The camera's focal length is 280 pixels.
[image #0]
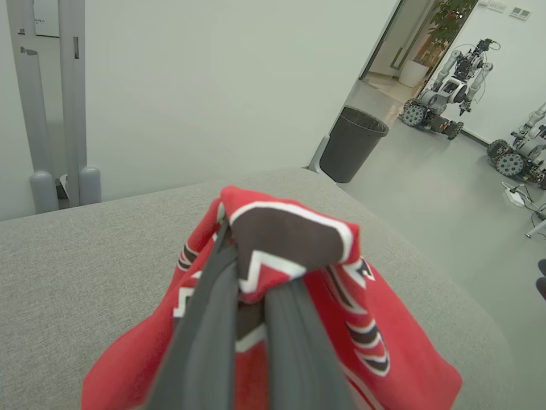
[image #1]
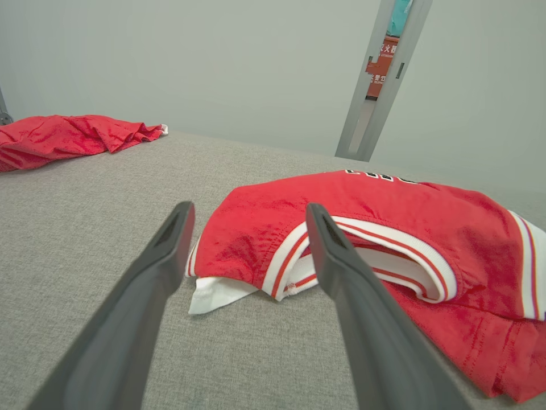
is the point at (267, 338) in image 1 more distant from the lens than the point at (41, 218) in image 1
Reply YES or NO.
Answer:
NO.
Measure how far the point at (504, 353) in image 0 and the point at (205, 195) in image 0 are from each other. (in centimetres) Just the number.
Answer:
50.9
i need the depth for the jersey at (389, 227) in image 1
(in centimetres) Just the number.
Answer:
23.5
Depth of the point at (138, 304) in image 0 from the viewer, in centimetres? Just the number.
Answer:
26.3
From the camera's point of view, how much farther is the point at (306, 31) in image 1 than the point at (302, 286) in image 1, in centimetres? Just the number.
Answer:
40.6
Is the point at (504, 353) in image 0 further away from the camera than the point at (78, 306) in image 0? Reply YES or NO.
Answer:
YES.
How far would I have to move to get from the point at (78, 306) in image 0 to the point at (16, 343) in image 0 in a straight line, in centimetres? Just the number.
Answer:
5.2
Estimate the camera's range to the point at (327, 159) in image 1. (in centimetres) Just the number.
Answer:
46.1
